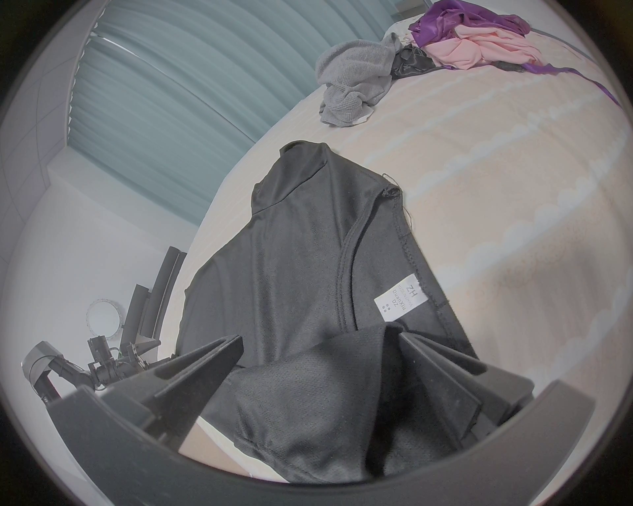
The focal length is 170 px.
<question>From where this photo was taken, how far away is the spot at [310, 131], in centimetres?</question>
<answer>35.7 centimetres</answer>
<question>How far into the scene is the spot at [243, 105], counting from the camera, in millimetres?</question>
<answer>1058 millimetres</answer>
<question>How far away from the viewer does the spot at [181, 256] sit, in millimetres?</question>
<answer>1849 millimetres</answer>
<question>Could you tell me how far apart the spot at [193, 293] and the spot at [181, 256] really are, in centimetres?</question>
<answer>201.1 centimetres</answer>
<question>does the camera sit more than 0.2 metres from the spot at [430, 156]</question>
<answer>Nope</answer>
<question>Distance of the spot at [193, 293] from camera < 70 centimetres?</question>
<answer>Yep</answer>
